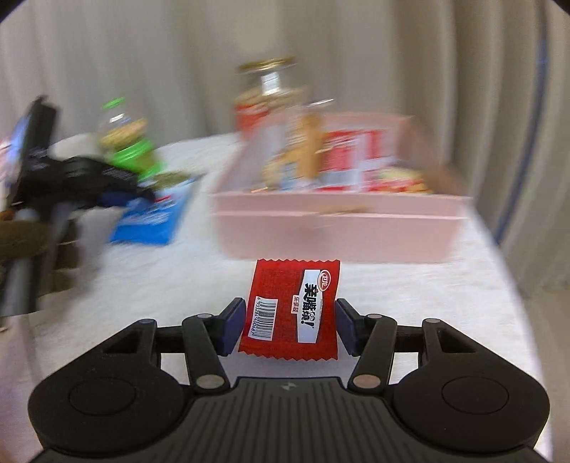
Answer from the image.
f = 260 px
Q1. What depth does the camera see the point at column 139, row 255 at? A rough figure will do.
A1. 26 centimetres

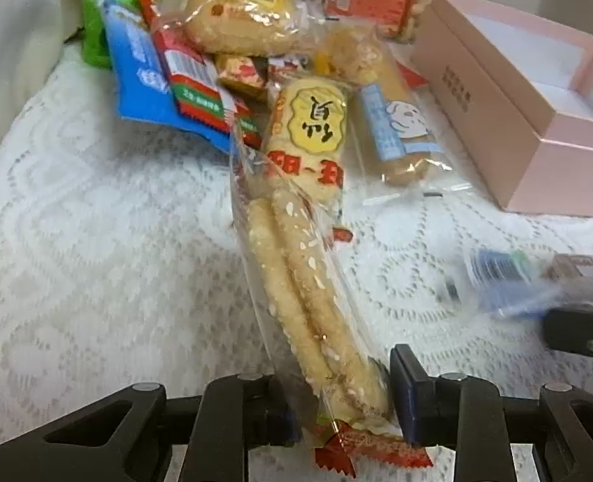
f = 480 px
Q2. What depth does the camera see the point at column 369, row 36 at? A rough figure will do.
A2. 29 centimetres

